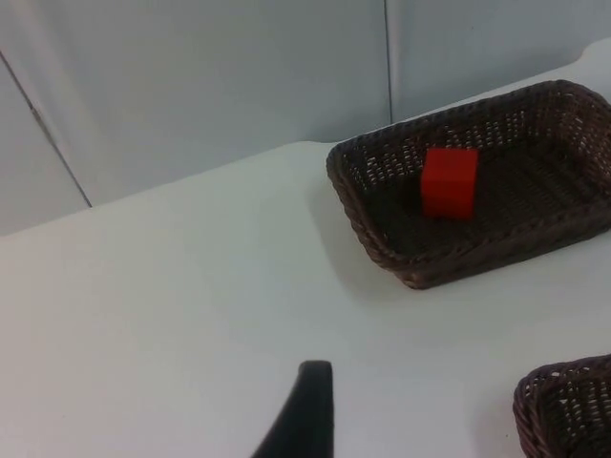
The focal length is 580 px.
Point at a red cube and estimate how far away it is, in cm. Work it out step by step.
Location: (451, 169)
Edges: (446, 217), (451, 149)
Span in pixels = sqrt((451 - 446)**2 + (217 - 149)**2) = 68 px
Real span ~ 6.7 cm
Distance from the camera = focal length * real span / span in pixels = 580 * 6.7 / 68 = 57.1 cm
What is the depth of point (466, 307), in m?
0.538
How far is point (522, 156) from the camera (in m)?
0.639
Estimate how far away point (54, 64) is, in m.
0.584
